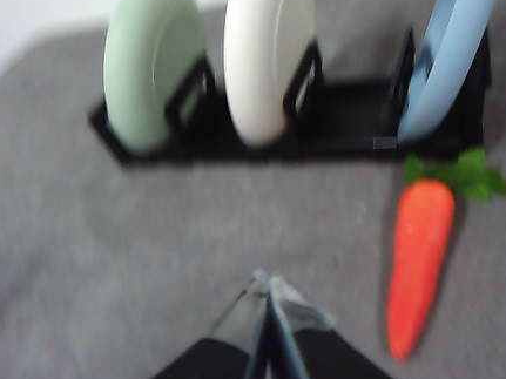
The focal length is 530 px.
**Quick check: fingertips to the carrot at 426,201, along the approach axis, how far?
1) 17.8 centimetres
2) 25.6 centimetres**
2) 25.6 centimetres

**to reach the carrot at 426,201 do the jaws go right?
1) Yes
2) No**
1) Yes

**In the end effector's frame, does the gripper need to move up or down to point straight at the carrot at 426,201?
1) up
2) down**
2) down

